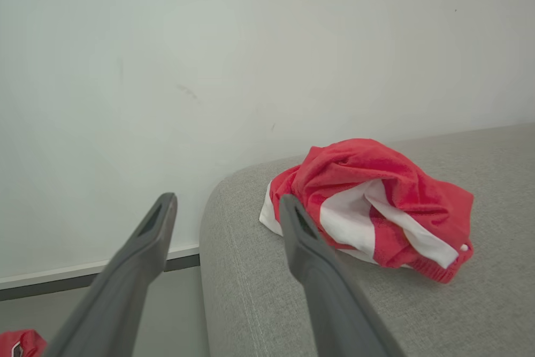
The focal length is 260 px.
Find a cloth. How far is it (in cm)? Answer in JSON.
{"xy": [390, 214], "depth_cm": 18.0}
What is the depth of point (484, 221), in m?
0.235
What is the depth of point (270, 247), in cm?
26.6
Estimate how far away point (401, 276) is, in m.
0.204
